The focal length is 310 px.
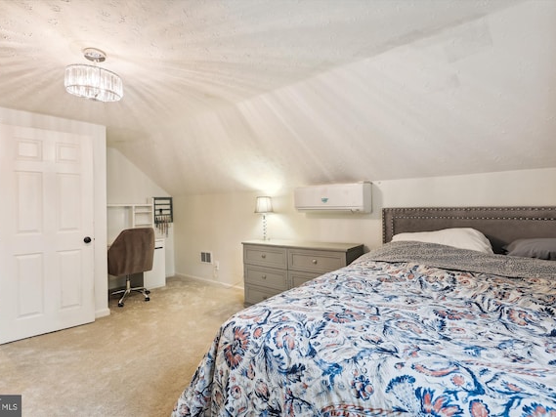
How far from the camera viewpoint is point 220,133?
3.37 meters

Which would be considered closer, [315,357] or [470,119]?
[315,357]

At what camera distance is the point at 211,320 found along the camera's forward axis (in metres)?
3.18

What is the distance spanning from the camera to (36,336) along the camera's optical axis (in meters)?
2.80

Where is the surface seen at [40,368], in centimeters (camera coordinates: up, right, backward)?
(-118, -175, -222)

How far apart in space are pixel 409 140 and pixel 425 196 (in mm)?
627

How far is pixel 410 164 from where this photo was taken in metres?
2.88

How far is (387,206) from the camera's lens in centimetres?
317

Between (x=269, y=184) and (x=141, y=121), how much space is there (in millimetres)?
1639

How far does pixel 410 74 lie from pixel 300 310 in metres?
1.73

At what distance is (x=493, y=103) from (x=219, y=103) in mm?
2114

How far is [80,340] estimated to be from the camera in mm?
2718

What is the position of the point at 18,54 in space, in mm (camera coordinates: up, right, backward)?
(950, -1601, -1850)

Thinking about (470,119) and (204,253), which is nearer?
(470,119)

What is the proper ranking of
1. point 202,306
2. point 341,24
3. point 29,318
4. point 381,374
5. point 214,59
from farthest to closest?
point 202,306
point 29,318
point 214,59
point 341,24
point 381,374

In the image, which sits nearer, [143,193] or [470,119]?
[470,119]

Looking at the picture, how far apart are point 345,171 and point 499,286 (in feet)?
6.12

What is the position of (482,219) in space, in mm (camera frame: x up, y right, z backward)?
(-89, 1697, -2652)

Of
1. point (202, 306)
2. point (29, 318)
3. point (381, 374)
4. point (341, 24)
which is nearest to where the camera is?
point (381, 374)

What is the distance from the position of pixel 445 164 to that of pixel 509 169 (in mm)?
460

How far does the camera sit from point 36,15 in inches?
58.6

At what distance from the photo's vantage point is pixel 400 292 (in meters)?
1.67

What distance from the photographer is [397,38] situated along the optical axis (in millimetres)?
1835
